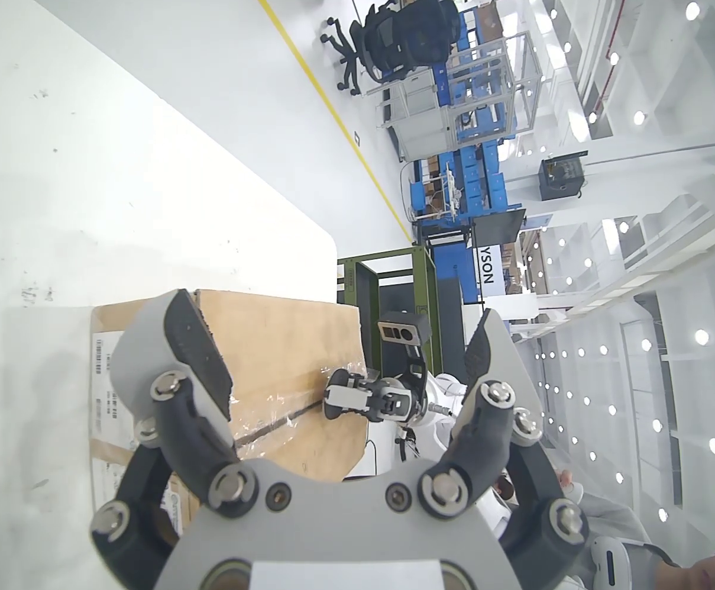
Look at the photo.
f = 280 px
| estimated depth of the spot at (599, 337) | 533.9 cm |
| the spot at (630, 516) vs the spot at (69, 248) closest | the spot at (69, 248) |
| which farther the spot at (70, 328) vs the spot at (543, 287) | the spot at (543, 287) |
